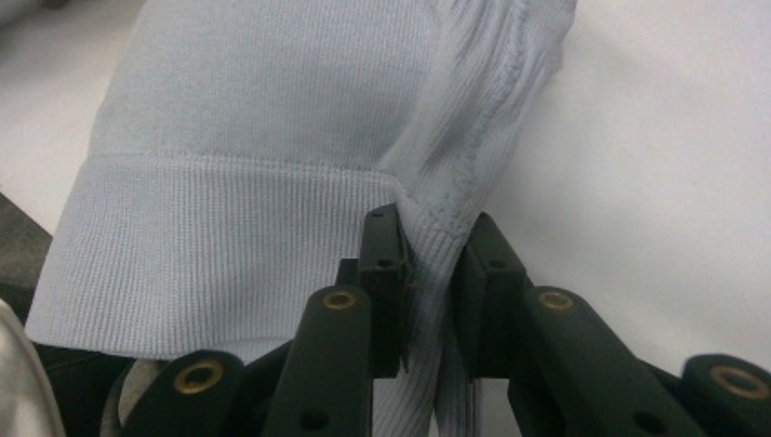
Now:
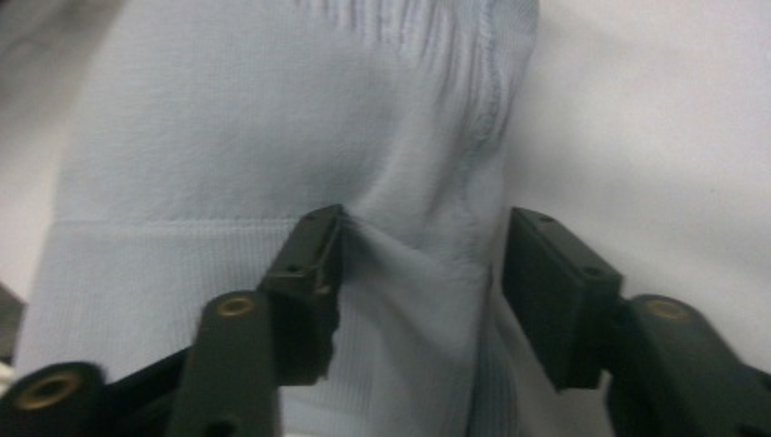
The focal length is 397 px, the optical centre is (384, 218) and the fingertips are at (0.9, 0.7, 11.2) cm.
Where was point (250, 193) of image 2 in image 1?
[276, 135]
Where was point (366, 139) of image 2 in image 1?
[394, 91]
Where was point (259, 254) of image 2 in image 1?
[280, 196]
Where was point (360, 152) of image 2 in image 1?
[387, 103]
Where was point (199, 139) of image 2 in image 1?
[234, 76]
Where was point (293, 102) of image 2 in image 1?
[327, 48]
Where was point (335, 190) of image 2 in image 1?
[360, 141]
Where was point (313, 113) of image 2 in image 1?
[345, 60]
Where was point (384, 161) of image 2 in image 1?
[409, 115]
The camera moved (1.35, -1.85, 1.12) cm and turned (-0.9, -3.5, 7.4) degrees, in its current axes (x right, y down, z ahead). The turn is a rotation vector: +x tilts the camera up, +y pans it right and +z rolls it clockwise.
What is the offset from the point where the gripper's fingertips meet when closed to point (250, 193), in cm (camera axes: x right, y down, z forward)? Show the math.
Match in image 1: (276, 135)
Lens distortion: small
Without the rotation = (276, 135) rotated by (0.9, 3.5, -7.4) degrees = (291, 143)
Shift in y = 143 - 193 = -50 px
Pixels from centre = 143 - 218 = -75 px
Depth = (focal length · move down - pixels from centre · move ahead) / shift = (397 · (-1.85) - (-75) · 1.12) / (-50) = (-734.45 - (-84)) / (-50) = -650.45 / (-50) = 13.0 cm
Right of the camera = (x - centre x) · depth / focal length = (250 - 384) · 13.0 / 397 = -4.4 cm
Down from the camera = (y - centre y) · depth / focal length = (193 - 218) · 13.0 / 397 = -0.8 cm
Offset = (right, down, depth) - fingertips = (-4.4, -0.8, 13.0) - (0.9, 0.7, 11.2) = (-5.3, -1.5, 1.8) cm
Between the fingers? no
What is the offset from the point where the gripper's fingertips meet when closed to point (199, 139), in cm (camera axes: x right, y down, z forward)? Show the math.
Match in image 1: (234, 76)
Lens distortion: small
Without the rotation = (234, 76) rotated by (0.9, 3.5, -7.4) degrees = (243, 91)
Shift in y = 91 - 139 = -48 px
Pixels from centre = 91 - 218 = -127 px
Depth = (focal length · move down - pixels from centre · move ahead) / shift = (397 · (-1.85) - (-127) · 1.12) / (-48) = (-734.45 - (-142.24)) / (-48) = -592.21 / (-48) = 12.3 cm
Right of the camera = (x - centre x) · depth / focal length = (199 - 384) · 12.3 / 397 = -5.7 cm
Down from the camera = (y - centre y) · depth / focal length = (139 - 218) · 12.3 / 397 = -2.4 cm
Offset = (right, down, depth) - fingertips = (-5.7, -2.4, 12.3) - (0.9, 0.7, 11.2) = (-6.6, -3.1, 1.1) cm
Between the fingers? no
